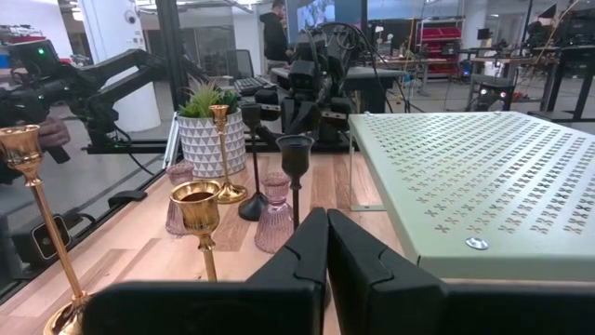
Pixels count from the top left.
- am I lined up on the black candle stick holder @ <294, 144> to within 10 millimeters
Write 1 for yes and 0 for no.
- 0
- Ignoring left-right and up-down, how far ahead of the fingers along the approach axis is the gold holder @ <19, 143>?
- ~115 millimeters
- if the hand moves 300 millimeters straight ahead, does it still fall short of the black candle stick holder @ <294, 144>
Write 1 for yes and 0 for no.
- 0
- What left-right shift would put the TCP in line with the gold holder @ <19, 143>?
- left 214 millimeters
